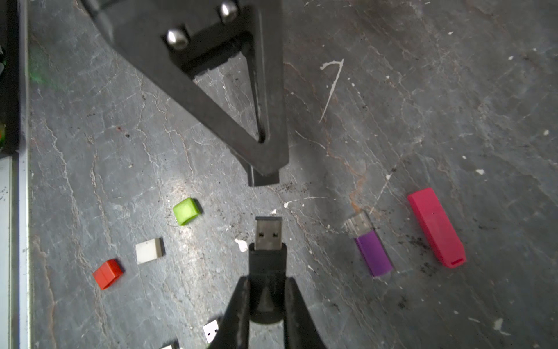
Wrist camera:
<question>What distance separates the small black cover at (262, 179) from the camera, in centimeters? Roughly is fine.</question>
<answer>11 centimeters</answer>
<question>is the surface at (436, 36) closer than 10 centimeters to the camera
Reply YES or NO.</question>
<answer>NO</answer>
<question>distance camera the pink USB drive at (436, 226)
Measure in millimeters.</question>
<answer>159 millimeters</answer>
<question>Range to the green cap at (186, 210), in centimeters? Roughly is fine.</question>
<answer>17 centimeters</answer>
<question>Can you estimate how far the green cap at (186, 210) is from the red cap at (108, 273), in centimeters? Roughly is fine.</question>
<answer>8 centimeters</answer>
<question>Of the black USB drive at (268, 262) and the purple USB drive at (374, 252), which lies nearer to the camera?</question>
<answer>The black USB drive</answer>
